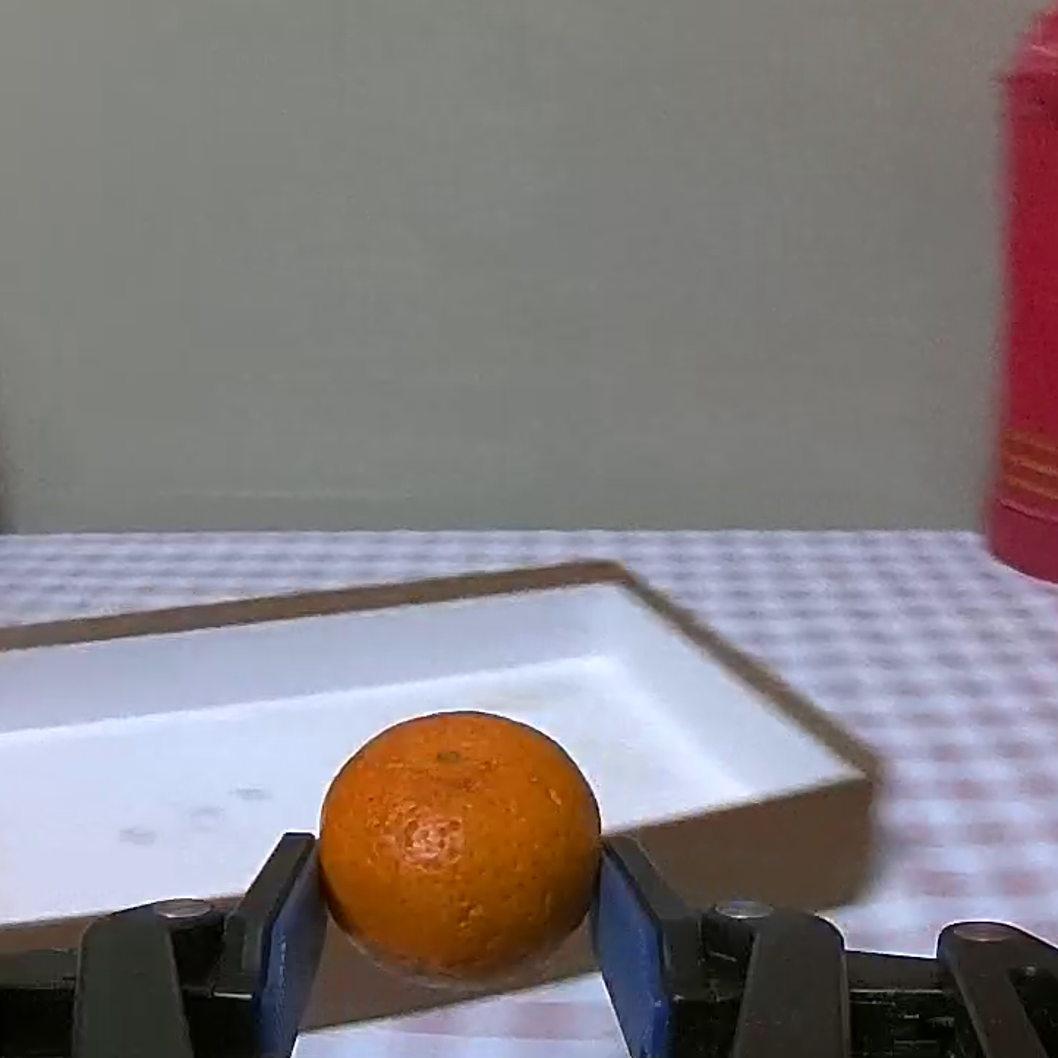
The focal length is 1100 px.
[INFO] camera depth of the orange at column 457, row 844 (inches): 5.3
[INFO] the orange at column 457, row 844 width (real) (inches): 1.5
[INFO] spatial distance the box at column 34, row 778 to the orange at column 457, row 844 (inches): 12.0
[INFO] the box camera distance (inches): 15.3
